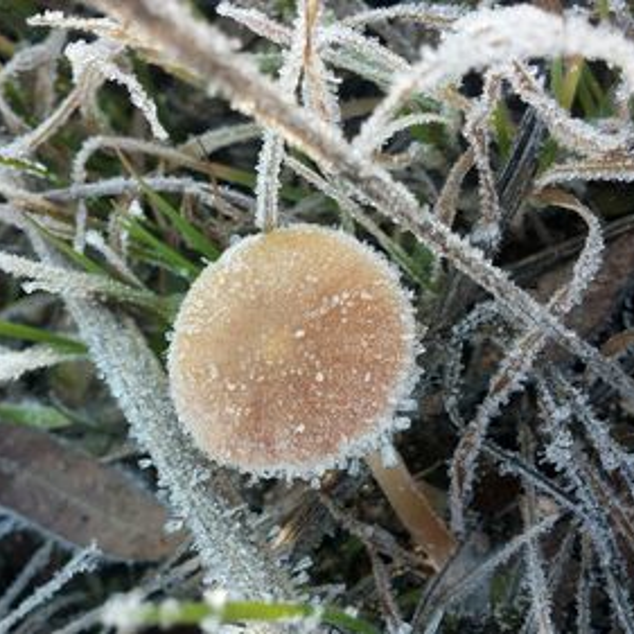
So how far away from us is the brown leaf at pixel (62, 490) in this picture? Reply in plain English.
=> The brown leaf at pixel (62, 490) sits about 227 mm away.
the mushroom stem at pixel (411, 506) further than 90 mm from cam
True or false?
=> true
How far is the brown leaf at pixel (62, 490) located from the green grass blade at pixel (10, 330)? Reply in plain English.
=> 23 mm or so.
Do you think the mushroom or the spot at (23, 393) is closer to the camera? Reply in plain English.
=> The mushroom is closest.
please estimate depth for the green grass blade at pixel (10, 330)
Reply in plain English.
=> 214 mm or so.
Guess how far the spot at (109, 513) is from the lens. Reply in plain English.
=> Roughly 224 mm from the viewpoint.
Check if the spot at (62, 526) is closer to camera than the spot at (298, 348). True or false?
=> false
